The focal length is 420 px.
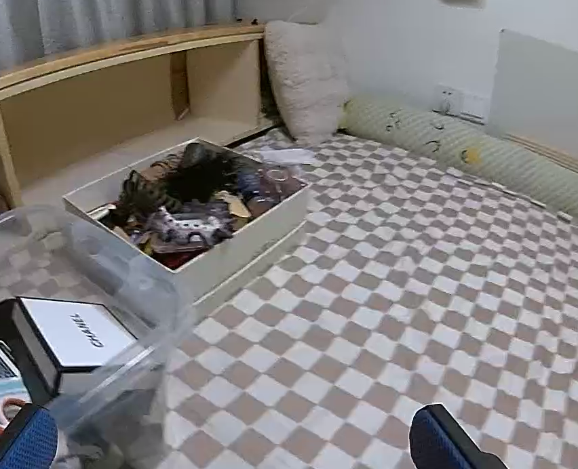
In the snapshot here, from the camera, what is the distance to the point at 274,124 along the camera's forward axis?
1.16 metres

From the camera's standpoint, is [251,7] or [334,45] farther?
[251,7]

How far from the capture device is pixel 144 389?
284mm

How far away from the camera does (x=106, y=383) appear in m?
0.21

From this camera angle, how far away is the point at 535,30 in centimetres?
87.7

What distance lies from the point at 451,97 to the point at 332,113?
1.171 feet

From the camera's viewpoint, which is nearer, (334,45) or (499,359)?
(499,359)

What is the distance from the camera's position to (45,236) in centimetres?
38.6

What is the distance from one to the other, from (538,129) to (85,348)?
1180mm

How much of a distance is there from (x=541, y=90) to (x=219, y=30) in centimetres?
84.0

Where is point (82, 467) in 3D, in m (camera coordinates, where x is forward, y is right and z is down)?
(0.246, -0.150, 0.170)

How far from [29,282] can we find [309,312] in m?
0.42

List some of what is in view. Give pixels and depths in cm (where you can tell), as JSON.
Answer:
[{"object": "pillow", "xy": [303, 86], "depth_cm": 101.5}, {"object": "clear plastic container", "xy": [130, 364]}, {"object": "bolster", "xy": [490, 167], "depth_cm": 99.4}, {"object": "wooden shelf", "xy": [28, 106], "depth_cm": 76.3}]

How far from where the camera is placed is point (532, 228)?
0.82m

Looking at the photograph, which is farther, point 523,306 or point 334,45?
point 334,45

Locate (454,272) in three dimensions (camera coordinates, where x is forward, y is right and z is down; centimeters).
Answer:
(66.7, 28.1, 5.8)

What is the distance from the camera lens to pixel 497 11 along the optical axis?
914mm

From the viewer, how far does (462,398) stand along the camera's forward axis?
0.45m
